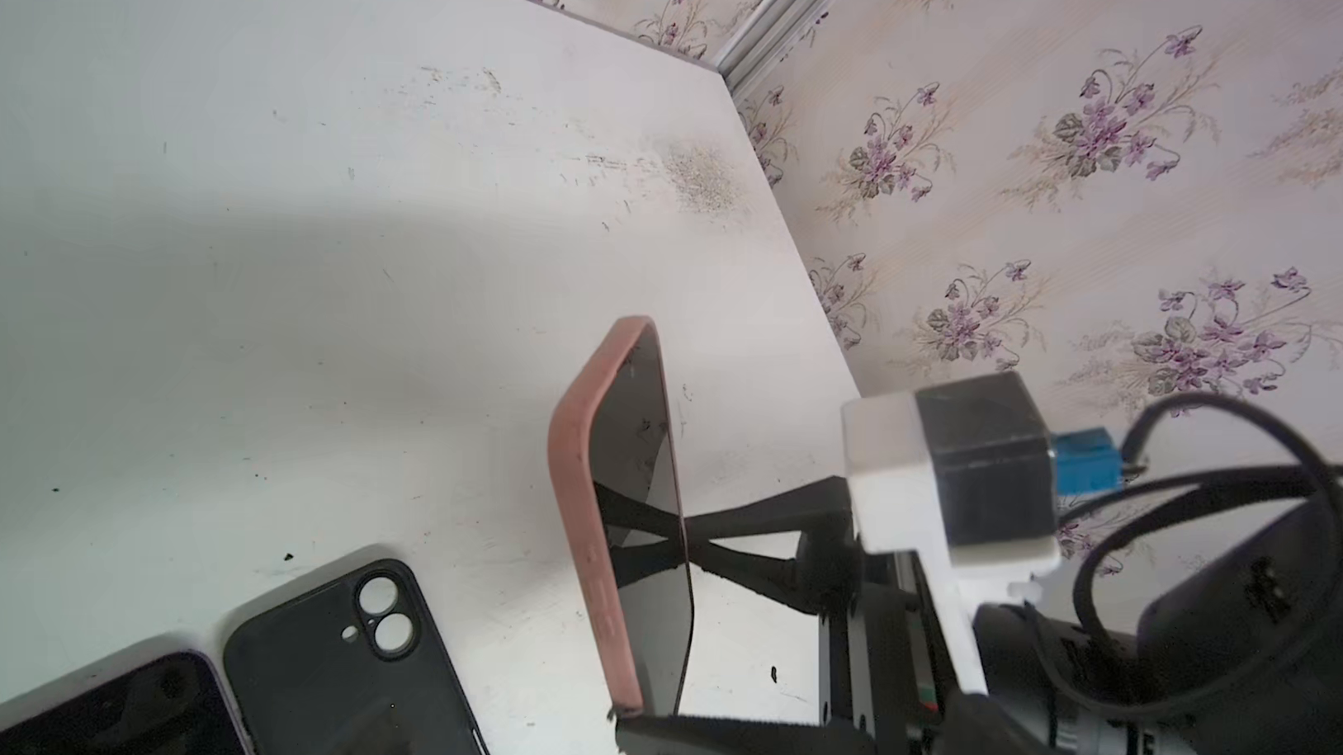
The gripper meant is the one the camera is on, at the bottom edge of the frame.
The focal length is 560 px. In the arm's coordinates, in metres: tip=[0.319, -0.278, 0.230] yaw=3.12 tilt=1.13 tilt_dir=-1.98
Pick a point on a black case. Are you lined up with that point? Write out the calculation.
Black case: pixel (305, 680)
Where the gripper would land, going straight down: (363, 743)
Offset right in the picture ≈ -0.029 m
Offset up in the picture ≈ 0.021 m
Picture right, in the arm's axes = (cos(yaw), sin(yaw)) = (cos(3.12), sin(3.12)) = (-1.000, 0.022)
Picture up, in the arm's axes = (-sin(yaw), cos(yaw)) = (-0.022, -1.000)
Move = offset right × picture right + offset up × picture up = -0.029 × (-1.000, 0.022) + 0.021 × (-0.022, -1.000) = (0.029, -0.022) m
Goal = tip + move = (0.319, -0.278) + (0.029, -0.022) = (0.348, -0.300) m
Distance to move = √(0.029² + (-0.022)²) = 0.036 m
Lined up (within 0.02 m)? 0.036 ≥ 0.02, so no
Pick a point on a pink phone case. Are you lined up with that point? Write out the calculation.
Pink phone case: pixel (592, 378)
Where the gripper would land, going straight down: (363, 743)
Offset right in the picture ≈ -0.007 m, ignoring height (the point only appears right of the landing spot because of the viewpoint)
Offset up in the picture ≈ 0.080 m
Picture right, in the arm's axes = (cos(yaw), sin(yaw)) = (cos(3.12), sin(3.12)) = (-1.000, 0.022)
Picture up, in the arm's axes = (-sin(yaw), cos(yaw)) = (-0.022, -1.000)
Move = offset right × picture right + offset up × picture up = -0.007 × (-1.000, 0.022) + 0.080 × (-0.022, -1.000) = (0.005, -0.080) m
Goal = tip + move = (0.319, -0.278) + (0.005, -0.080) = (0.324, -0.358) m
Distance to move = √(0.005² + (-0.080)²) = 0.080 m
Lined up (within 0.02 m)? 0.080 ≥ 0.02, so no
